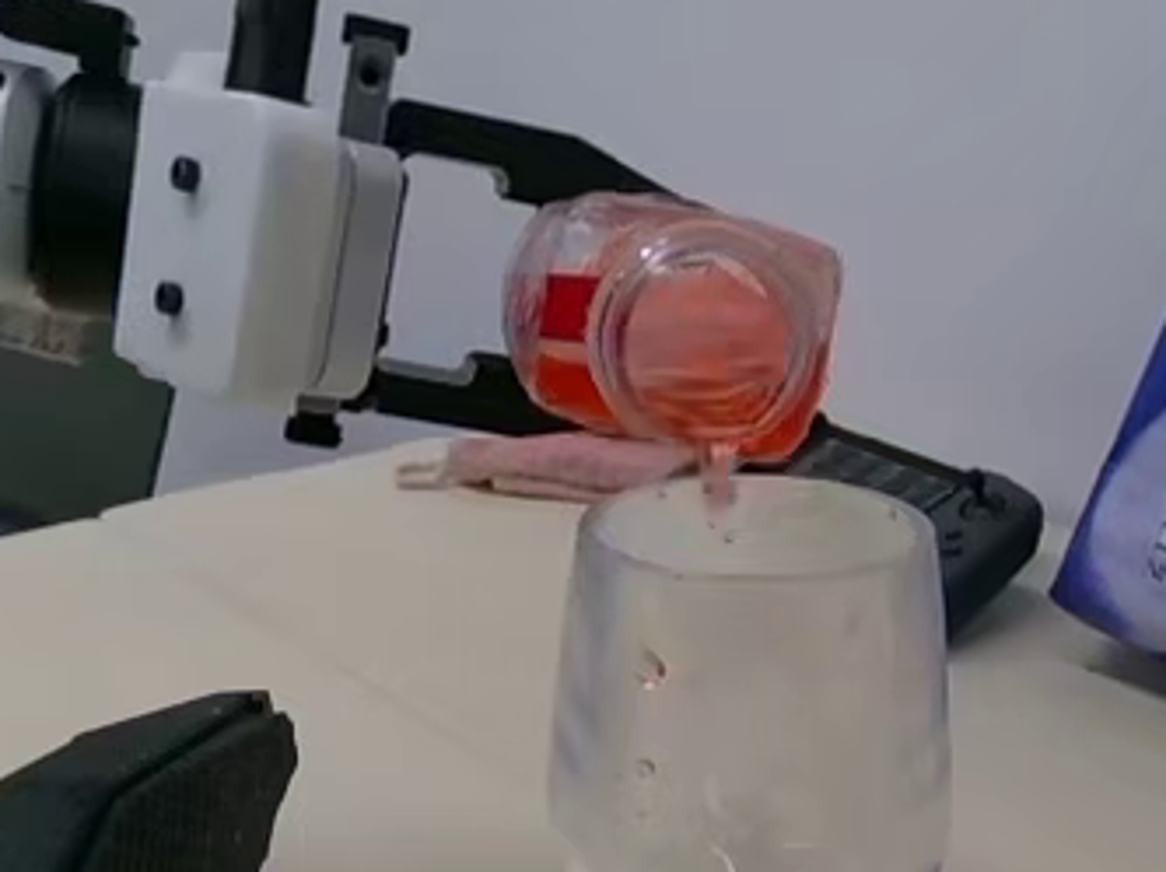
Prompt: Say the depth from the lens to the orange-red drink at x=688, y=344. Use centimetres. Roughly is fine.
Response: 23 cm.

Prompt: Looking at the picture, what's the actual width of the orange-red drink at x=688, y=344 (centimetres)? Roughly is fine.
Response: 4 cm.

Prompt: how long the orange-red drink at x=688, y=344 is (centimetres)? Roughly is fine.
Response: 6 cm.

